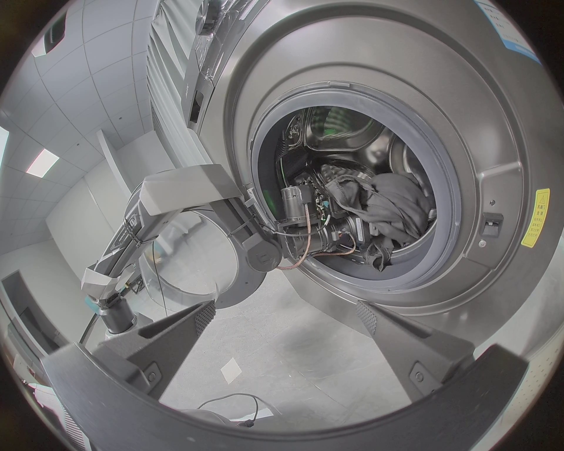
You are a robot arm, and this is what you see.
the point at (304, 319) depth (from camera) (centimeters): 55
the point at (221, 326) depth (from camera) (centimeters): 69
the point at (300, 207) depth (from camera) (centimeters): 23
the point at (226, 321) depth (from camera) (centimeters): 71
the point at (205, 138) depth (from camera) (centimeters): 31
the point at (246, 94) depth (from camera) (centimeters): 16
